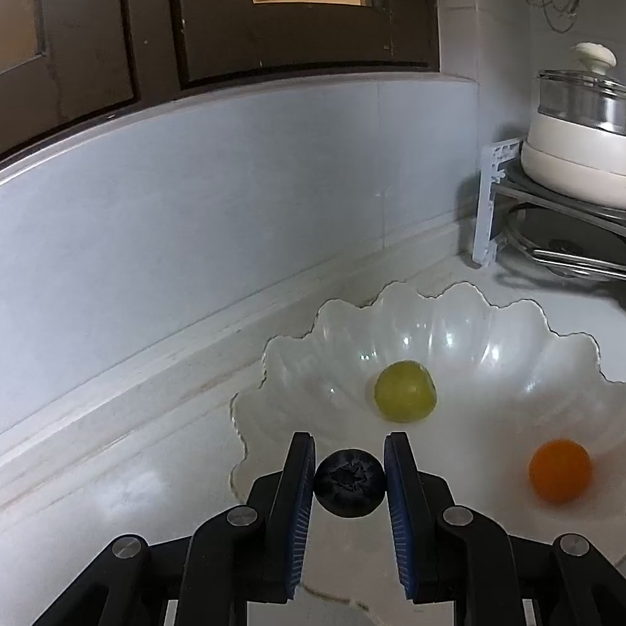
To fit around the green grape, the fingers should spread 46mm.
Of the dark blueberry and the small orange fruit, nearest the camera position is the dark blueberry.
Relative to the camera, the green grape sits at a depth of 278mm.
